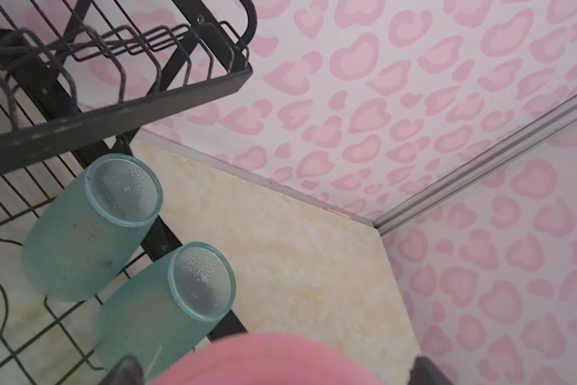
What is the length of the frosted tumbler at pixel 89,231 at its widest or tallest, whichever is longer, in centimeters? Return JSON.
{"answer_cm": 13}

Quick one: depth of the frosted tumbler at pixel 89,231, in centimeters? Return JSON.
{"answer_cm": 25}

